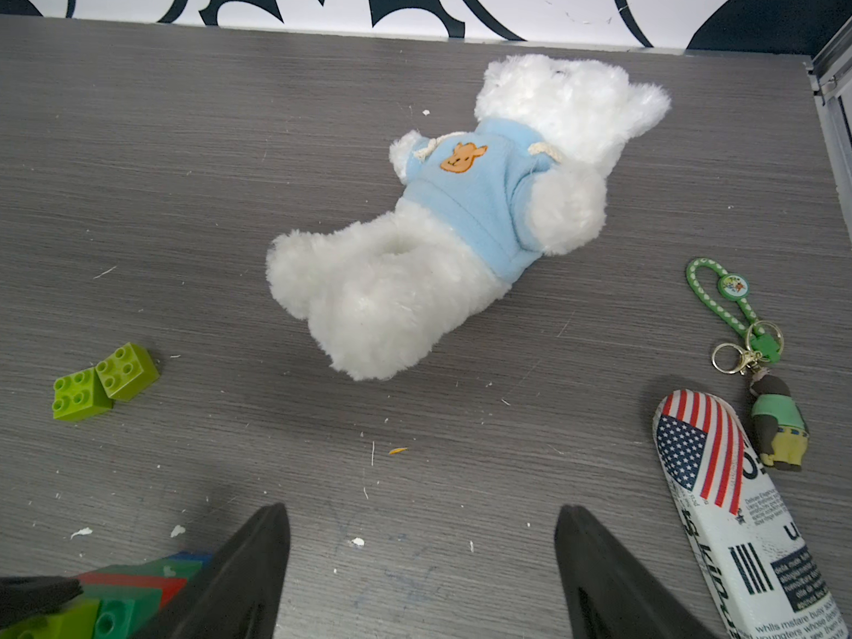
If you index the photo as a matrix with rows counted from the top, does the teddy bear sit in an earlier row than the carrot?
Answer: Yes
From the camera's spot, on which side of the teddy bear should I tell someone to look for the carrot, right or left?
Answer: Left
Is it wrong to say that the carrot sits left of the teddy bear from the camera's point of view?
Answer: No
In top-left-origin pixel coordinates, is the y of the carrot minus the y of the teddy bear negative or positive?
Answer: Positive
